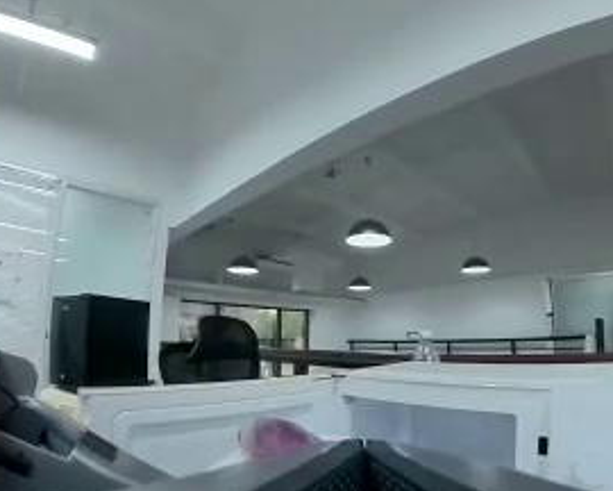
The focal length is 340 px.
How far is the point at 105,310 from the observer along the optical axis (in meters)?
1.603

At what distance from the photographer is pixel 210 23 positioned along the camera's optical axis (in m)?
2.459

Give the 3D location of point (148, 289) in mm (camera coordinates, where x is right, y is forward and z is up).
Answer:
(-1560, 3297, -412)

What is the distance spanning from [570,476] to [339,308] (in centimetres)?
525.5

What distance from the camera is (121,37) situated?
2.519 metres

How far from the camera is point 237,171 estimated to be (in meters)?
2.622

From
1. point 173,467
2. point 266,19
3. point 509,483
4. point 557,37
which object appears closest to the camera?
point 509,483

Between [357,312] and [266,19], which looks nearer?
[266,19]

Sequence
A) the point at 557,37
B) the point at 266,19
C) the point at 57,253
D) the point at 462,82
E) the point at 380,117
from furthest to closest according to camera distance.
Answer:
the point at 57,253, the point at 266,19, the point at 380,117, the point at 462,82, the point at 557,37

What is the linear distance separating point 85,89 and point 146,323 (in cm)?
264.8

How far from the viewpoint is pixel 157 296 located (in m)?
3.330

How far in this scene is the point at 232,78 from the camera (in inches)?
116.67

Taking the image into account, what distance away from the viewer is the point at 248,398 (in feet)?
1.441

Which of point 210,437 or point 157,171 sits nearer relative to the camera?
point 210,437

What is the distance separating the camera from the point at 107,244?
3186 mm

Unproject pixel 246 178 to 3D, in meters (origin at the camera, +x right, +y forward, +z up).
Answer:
(-0.435, 2.475, 0.480)

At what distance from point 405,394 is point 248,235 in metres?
5.116

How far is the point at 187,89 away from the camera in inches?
122.01

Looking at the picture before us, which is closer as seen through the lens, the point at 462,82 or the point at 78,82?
the point at 462,82

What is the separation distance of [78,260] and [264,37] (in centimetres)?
252.6

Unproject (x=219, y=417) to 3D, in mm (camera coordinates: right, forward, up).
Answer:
(-119, 412, -218)

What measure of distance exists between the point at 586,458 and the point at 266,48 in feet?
9.834

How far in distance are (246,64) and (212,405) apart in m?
2.984
